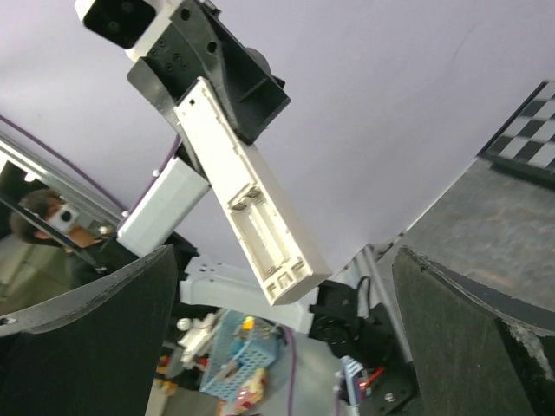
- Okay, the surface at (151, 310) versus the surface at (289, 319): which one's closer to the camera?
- The surface at (151, 310), I think.
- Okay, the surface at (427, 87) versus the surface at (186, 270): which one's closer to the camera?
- The surface at (186, 270), I think.
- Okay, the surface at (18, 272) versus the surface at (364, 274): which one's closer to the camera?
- The surface at (364, 274), I think.
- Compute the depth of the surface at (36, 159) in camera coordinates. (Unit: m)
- The surface at (36, 159) sits about 0.801 metres away.
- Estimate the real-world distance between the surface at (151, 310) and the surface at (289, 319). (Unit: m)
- ~0.436 metres
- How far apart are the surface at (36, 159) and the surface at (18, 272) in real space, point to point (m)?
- Estimated: 3.943 metres.
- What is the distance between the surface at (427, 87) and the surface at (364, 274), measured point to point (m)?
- My estimate is 0.396 metres.
